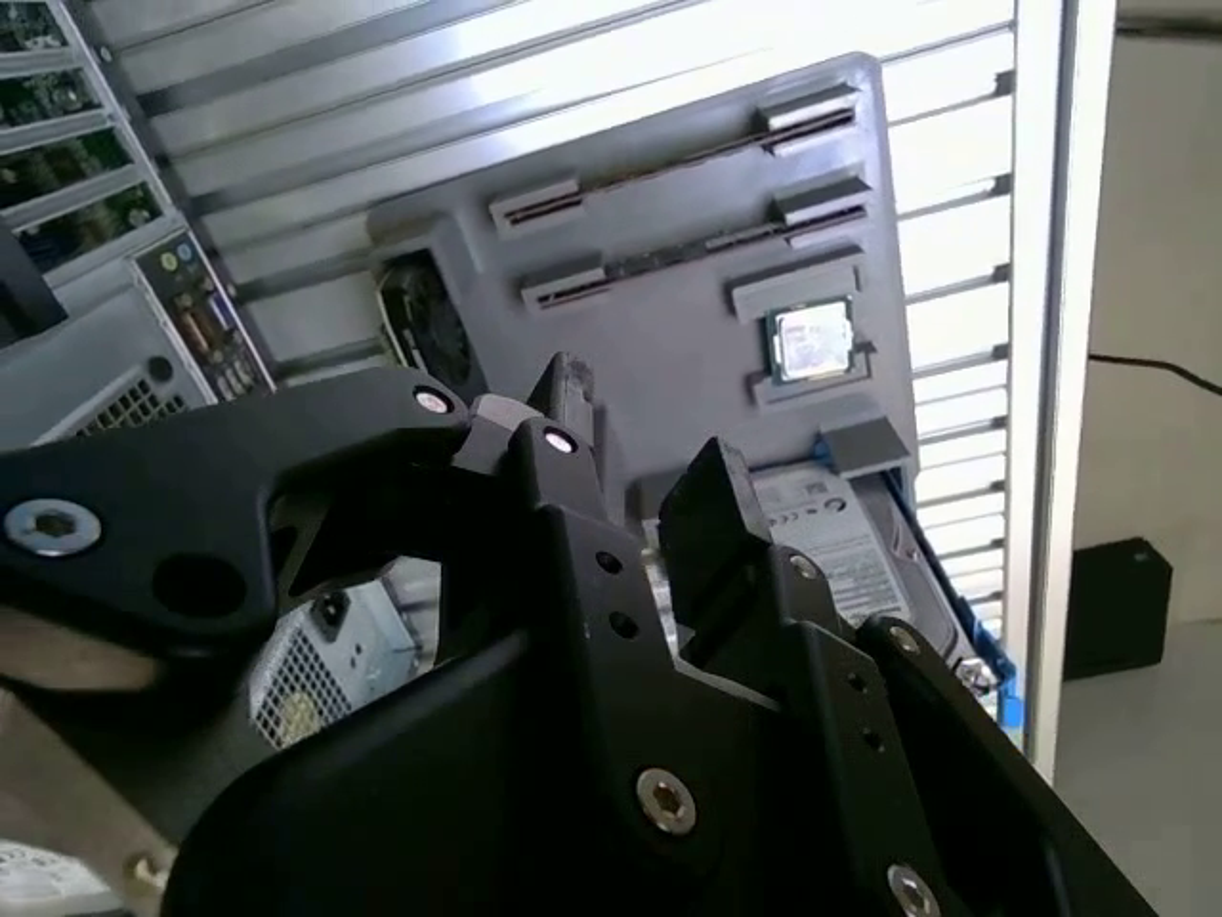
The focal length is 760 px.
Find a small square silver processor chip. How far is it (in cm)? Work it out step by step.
Location: (812, 335)
Opposite edges: (774, 347), (852, 335)
Size in the image = sqrt((852 - 774)**2 + (347 - 335)**2) = 79 px
Real size ~ 3.4 cm
Depth = focal length * real size / size in the image = 760 * 3.4 / 79 = 32.7 cm
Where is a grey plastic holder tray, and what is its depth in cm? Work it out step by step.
Location: (638, 247)
Opposite edges: (622, 126), (657, 478)
Size in the image = sqrt((657 - 622)**2 + (478 - 126)**2) = 354 px
Real size ~ 16.5 cm
Depth = focal length * real size / size in the image = 760 * 16.5 / 354 = 35.4 cm
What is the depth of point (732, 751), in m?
0.08
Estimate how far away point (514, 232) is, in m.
0.30
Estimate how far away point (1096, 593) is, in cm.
139.9
